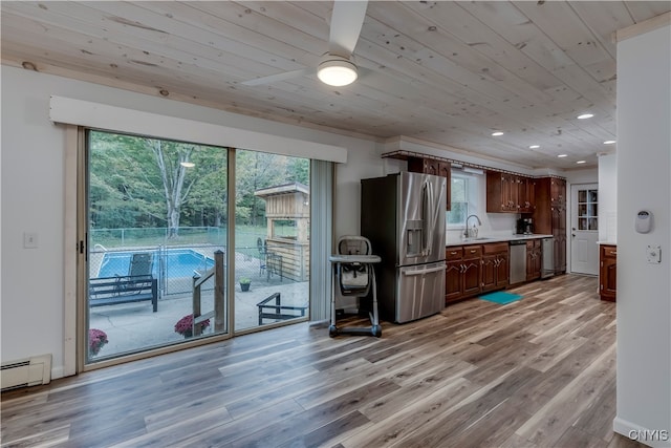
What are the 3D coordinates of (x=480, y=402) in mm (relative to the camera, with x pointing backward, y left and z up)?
(-2303, -1025, -1258)

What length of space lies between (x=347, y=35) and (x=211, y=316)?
303cm

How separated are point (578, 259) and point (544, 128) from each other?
4591 millimetres

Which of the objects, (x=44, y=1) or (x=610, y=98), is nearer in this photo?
(x=44, y=1)

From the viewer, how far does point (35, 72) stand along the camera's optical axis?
2504 millimetres

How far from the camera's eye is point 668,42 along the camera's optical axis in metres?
1.77

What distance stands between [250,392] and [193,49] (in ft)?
8.17

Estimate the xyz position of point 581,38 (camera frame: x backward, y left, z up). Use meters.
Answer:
(-2.04, -1.54, 1.16)

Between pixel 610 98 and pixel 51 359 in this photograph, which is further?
pixel 610 98

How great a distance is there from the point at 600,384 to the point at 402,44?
2.94m

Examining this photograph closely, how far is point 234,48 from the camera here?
2.24 m

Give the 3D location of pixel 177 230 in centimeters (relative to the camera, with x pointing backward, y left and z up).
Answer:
(-322, 156, -6)

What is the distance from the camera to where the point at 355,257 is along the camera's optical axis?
145 inches

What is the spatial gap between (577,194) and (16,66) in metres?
9.33

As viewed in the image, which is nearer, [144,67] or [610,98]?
[144,67]

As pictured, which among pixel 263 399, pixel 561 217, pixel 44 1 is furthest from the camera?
pixel 561 217

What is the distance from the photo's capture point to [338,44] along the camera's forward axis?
159 cm

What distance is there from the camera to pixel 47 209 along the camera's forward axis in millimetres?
2572

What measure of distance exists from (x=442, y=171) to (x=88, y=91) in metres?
4.44

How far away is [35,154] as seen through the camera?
2520mm

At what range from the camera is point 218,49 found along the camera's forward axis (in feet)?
7.41

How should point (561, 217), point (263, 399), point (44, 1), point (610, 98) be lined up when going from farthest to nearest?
point (561, 217)
point (610, 98)
point (263, 399)
point (44, 1)

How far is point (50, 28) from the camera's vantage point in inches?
80.0
